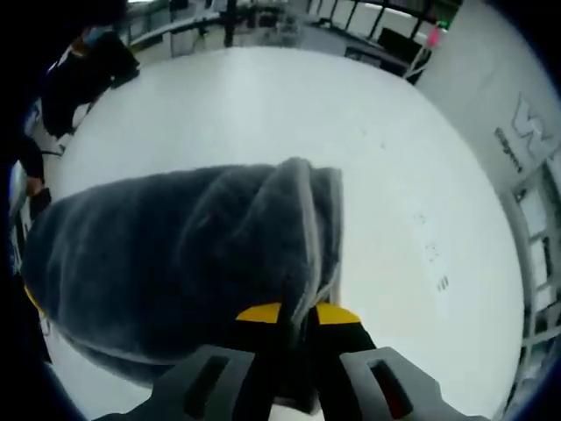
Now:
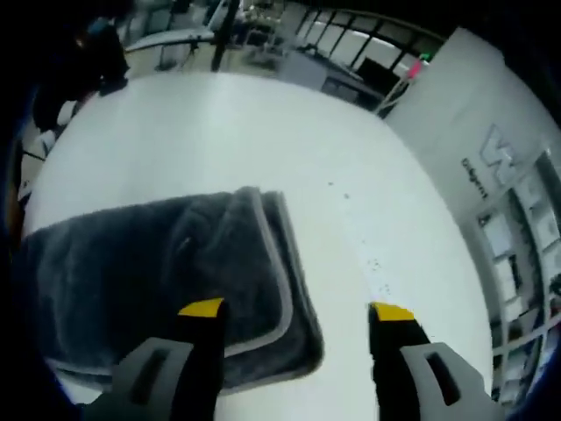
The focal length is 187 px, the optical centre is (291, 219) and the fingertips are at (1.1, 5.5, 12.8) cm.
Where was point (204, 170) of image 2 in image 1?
[228, 141]
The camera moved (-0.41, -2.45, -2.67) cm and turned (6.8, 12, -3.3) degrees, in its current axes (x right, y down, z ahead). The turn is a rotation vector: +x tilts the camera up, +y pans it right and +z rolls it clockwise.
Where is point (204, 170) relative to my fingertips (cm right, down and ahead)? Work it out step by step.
Match in image 1: (228, 141)
Lens distortion: too large to triangulate
Depth ≈ 21.2 cm
Right of the camera ≈ -11.0 cm
Down from the camera ≈ -6.2 cm
From the fingertips = (right, down, depth) - fingertips = (-11.0, -6.2, 21.2) - (1.1, 5.5, 12.8) = (-12.1, -11.7, 8.4) cm
Would the fingertips close on that exact spot? no
